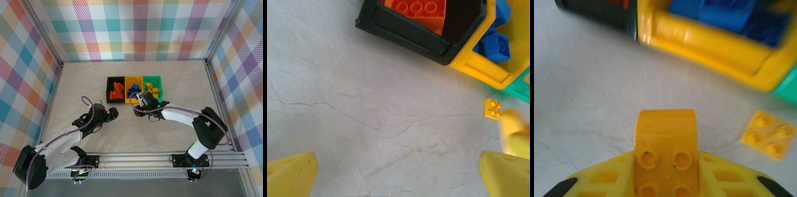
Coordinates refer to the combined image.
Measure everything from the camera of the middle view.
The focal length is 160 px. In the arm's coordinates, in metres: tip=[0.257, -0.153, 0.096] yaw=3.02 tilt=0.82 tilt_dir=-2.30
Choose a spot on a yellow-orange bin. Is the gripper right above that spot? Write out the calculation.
Yellow-orange bin: at (480, 67)
Spot straight below the gripper: (354, 146)
Gap right in the picture ≈ 0.155 m
Gap up in the picture ≈ 0.099 m
Picture right, in the arm's axes = (cos(yaw), sin(yaw)) = (cos(3.02), sin(3.02)) = (-0.993, 0.121)
Picture up, in the arm's axes = (-sin(yaw), cos(yaw)) = (-0.121, -0.993)
Move = gap right × picture right + gap up × picture up = 0.155 × (-0.993, 0.121) + 0.099 × (-0.121, -0.993) = (-0.166, -0.080) m
New position = tip + move = (0.257, -0.153) + (-0.166, -0.080) = (0.091, -0.233) m
Length of the move = √((-0.166)² + (-0.080)²) = 0.184 m
Lined up (within 0.02 m)? 0.184 ≥ 0.02, so no
